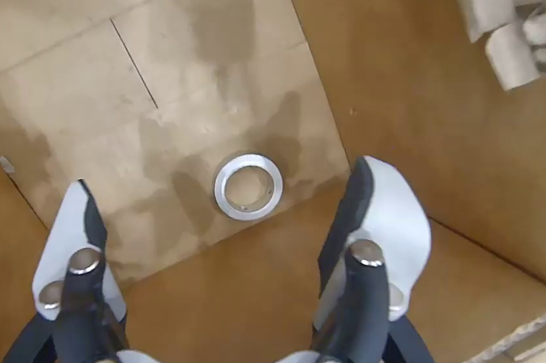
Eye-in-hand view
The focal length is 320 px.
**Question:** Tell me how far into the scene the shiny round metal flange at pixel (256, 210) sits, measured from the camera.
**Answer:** 24.0 centimetres

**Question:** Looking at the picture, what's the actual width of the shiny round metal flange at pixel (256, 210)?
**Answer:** 5.1 centimetres

